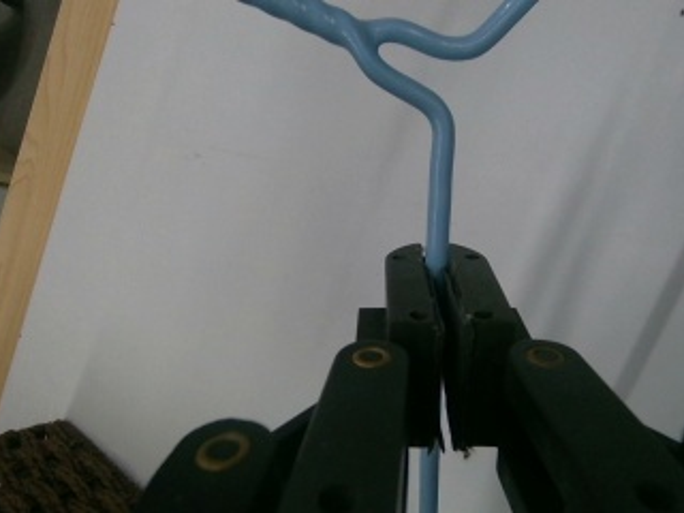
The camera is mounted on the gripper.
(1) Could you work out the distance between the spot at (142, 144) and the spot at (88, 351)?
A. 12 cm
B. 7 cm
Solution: A
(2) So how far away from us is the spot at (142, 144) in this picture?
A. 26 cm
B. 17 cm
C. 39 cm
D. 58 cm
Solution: A
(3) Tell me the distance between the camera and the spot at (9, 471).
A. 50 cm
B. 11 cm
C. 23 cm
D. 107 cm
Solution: C
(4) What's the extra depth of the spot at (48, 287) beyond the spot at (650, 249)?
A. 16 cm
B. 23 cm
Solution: A
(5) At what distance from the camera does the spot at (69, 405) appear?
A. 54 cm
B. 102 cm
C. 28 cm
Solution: C
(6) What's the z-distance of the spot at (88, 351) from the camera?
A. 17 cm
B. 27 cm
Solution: B
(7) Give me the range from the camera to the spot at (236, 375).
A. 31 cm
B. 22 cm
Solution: B
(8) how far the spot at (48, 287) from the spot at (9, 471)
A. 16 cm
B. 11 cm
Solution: B
